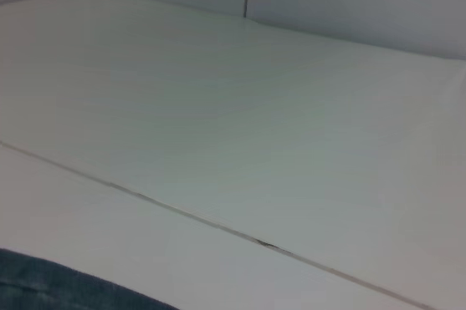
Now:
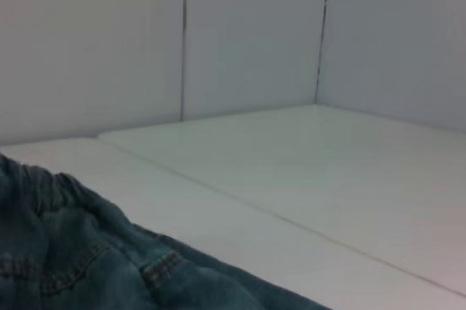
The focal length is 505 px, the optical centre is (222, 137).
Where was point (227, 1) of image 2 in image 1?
out of view
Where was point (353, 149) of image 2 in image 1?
[107, 43]
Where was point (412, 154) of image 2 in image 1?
[166, 42]
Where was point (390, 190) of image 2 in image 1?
[125, 87]
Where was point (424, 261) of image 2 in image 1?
[122, 165]
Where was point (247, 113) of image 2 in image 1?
[2, 4]
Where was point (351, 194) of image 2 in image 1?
[82, 97]
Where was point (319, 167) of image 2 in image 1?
[60, 68]
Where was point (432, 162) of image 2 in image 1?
[181, 50]
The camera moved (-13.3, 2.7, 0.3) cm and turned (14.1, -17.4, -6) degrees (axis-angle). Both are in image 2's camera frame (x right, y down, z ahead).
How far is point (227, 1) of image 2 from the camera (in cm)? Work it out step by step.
Match in image 1: out of view, so can't triangulate
Depth by eye ≈ 93.1 cm
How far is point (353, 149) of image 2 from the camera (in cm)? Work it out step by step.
Match in image 1: (107, 43)
Lens distortion: small
Corrected for the turn = (107, 43) rotated by (-14.1, 17.4, 6) degrees = (267, 167)
Parallax in x = 267 - 353 = -86 px
Pixels from centre = 267 - 222 = 45 px
Depth = (focal length × move right - pixels from centre × move ahead) / parallax = (505 × (-13.3) - 45 × 0.3) / (-86) = (-6716.5 - 13.5) / (-86) = -6730 / (-86) = 78.3 cm
